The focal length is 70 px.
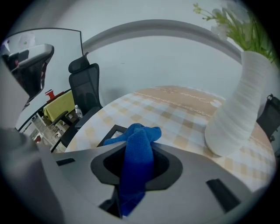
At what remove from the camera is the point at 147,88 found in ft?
1.488

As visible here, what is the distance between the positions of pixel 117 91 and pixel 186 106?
1088 millimetres

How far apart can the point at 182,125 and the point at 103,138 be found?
0.218m

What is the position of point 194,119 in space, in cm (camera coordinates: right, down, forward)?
(18.1, 3.1, 17.6)

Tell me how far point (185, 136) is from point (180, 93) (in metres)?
0.289

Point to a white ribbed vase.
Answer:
[238, 109]

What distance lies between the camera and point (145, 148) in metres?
0.076

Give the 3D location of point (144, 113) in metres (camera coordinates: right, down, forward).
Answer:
(0.017, 0.013, 0.226)

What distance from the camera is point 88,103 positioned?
643mm

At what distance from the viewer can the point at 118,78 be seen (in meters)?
0.971

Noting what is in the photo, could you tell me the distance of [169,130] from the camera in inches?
6.21

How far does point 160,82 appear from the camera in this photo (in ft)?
2.906

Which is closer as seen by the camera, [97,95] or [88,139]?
[88,139]

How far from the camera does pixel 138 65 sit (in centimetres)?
81.0

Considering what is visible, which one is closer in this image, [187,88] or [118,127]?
[118,127]

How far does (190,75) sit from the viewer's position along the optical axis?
0.729m

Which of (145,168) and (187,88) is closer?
(145,168)

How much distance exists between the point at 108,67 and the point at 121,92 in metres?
0.465
